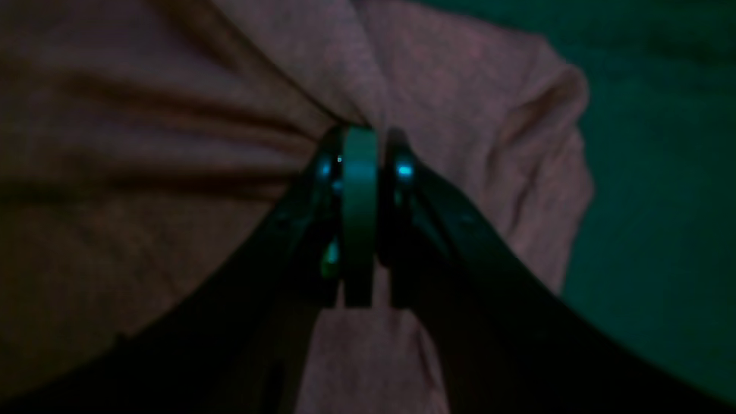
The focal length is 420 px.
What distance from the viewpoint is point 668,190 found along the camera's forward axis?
16.5cm

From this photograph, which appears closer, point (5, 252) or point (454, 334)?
point (454, 334)

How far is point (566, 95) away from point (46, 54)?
0.590 ft

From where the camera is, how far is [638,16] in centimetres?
15.0

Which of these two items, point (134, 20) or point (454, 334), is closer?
point (454, 334)

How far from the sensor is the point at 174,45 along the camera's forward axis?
0.436 feet

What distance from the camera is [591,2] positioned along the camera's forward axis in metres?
0.148

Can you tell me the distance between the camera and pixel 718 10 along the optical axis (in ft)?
0.499

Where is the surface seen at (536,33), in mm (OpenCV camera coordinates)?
(61, -63, 148)

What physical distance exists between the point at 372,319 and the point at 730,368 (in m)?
0.166

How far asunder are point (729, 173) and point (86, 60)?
243 millimetres

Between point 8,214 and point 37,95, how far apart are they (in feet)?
0.136

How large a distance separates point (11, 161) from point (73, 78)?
1.38 inches

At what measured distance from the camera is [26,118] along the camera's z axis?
0.136 metres

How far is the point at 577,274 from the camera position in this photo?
0.168 meters

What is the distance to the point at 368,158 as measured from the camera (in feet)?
0.304

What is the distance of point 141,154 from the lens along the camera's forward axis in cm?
13.7

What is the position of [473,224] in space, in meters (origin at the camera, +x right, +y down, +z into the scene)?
(0.020, 0.003, 0.078)

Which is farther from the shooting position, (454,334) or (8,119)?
(8,119)

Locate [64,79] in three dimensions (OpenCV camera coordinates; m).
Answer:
(-0.099, -0.042, 0.135)

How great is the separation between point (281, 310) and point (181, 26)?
4.26 inches
